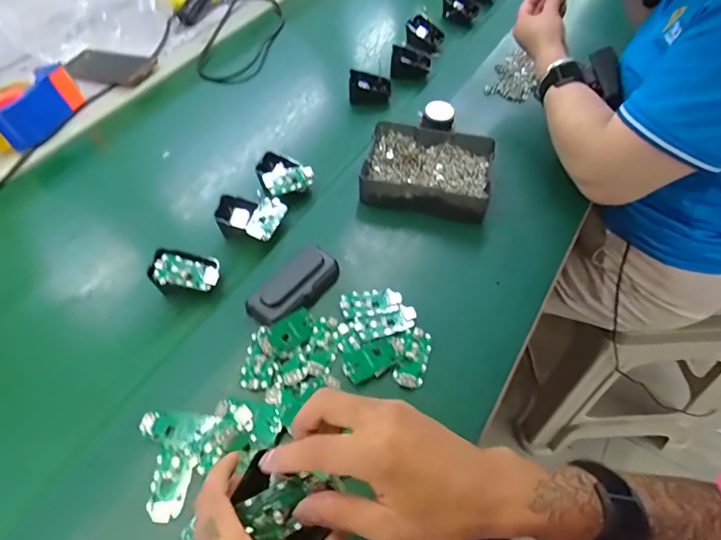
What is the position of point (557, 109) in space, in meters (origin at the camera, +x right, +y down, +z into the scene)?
(0.242, -0.197, 0.566)

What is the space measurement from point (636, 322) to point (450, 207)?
1.270 feet

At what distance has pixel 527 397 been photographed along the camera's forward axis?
110.8cm

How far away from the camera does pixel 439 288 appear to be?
22.71 inches

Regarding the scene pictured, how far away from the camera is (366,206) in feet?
1.941

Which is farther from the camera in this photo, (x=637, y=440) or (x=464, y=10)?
(x=637, y=440)

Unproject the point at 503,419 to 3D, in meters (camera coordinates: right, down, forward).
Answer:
(0.347, 0.365, 1.124)

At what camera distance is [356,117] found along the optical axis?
2.422ft

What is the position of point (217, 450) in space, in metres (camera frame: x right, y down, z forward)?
(-0.124, 0.156, 0.400)

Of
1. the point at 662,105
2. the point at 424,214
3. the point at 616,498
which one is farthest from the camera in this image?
the point at 424,214

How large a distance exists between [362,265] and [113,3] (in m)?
0.763

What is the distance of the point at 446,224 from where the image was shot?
58.4 centimetres

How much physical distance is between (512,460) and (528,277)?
0.318 metres

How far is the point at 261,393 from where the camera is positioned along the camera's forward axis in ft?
1.463

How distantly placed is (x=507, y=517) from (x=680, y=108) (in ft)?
1.379

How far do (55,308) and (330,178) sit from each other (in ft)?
1.626

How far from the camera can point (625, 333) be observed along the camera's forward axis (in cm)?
76.8

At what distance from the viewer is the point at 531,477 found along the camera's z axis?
0.969 feet

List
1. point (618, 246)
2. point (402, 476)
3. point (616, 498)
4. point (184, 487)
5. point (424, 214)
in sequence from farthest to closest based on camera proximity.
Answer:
point (618, 246)
point (424, 214)
point (184, 487)
point (616, 498)
point (402, 476)

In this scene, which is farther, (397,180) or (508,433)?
(508,433)

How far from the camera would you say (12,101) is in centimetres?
68.2

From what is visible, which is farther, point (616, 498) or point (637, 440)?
point (637, 440)

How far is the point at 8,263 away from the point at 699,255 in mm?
986
